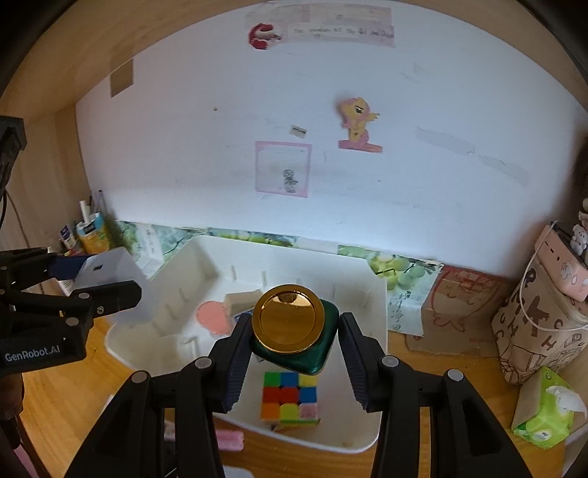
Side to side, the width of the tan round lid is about 3.0 cm.
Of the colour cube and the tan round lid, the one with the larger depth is the colour cube.
